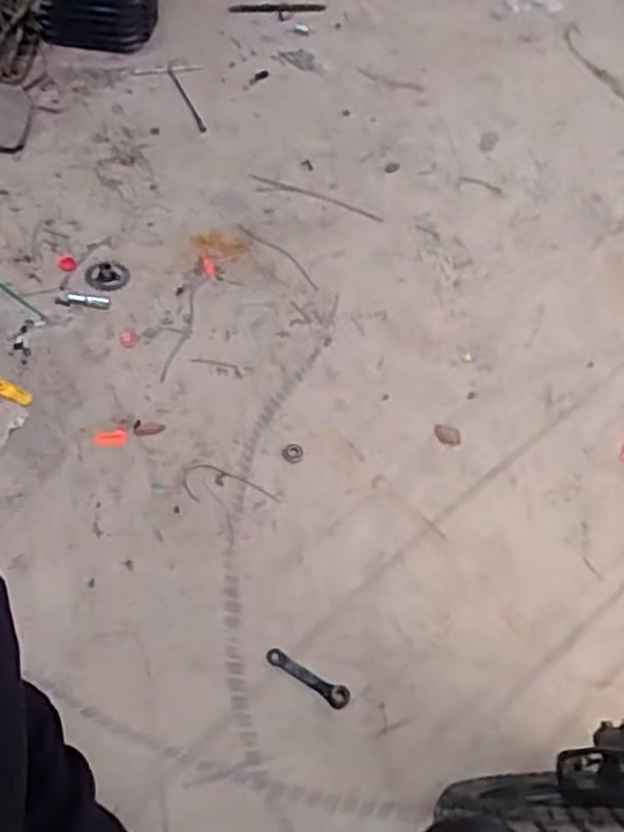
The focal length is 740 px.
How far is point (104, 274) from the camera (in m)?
1.464
